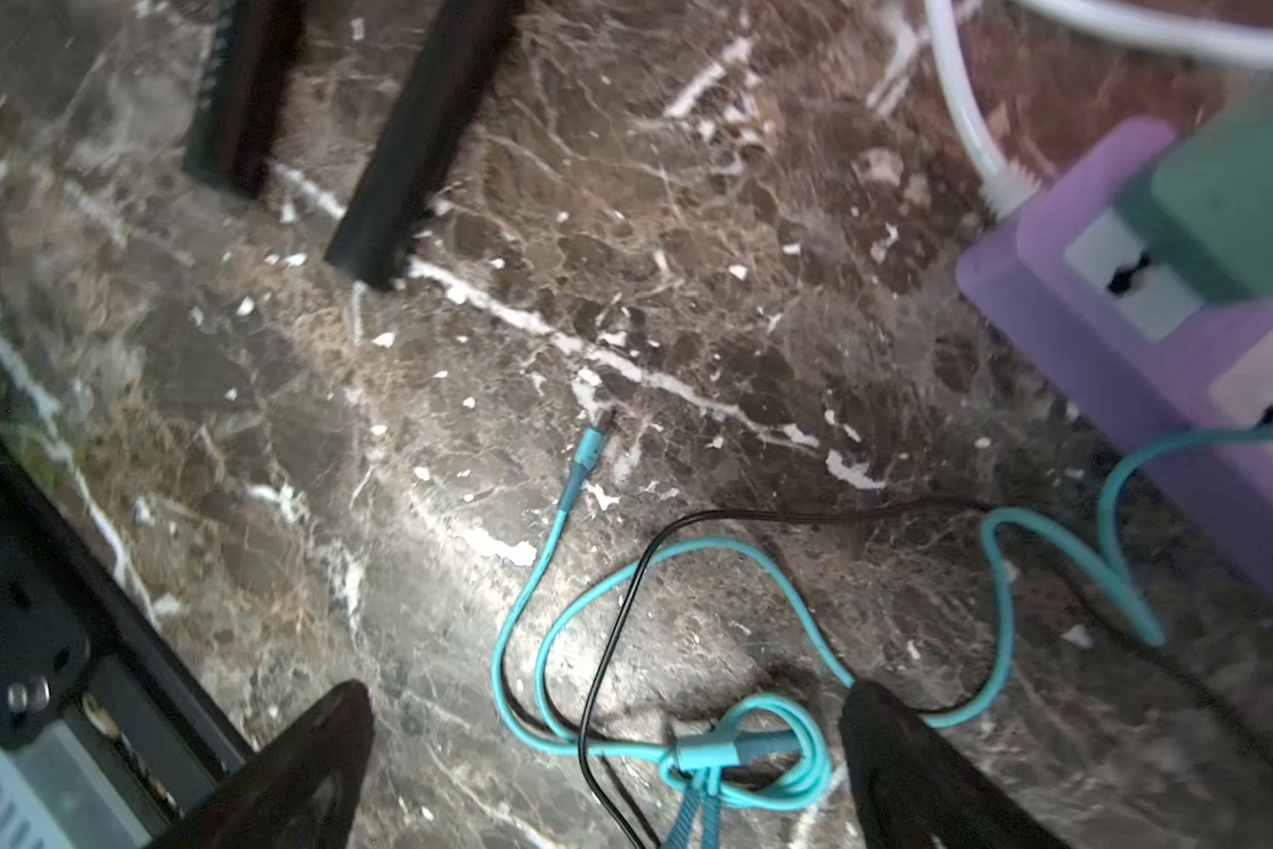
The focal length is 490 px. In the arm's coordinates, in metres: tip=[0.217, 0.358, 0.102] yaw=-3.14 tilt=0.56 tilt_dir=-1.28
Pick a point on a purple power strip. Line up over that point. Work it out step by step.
Purple power strip: pixel (1162, 364)
Where the gripper would land: (647, 589)
Offset right in the picture: about 0.145 m
Offset up in the picture: about 0.072 m
Picture right, in the arm's axes = (cos(yaw), sin(yaw)) = (cos(-3.14), sin(-3.14)) = (-1.000, -0.002)
Picture up, in the arm's axes = (-sin(yaw), cos(yaw)) = (0.002, -1.000)
Move = offset right * picture right + offset up * picture up = 0.145 * (-1.000, -0.002) + 0.072 * (0.002, -1.000) = (-0.145, -0.072) m
Goal = tip + move = (0.217, 0.358) + (-0.145, -0.072) = (0.072, 0.286) m
Distance to move = sqrt((-0.145)^2 + (-0.072)^2) = 0.162 m
Lined up before the move (within 0.02 m)? 0.162 >= 0.02, so no
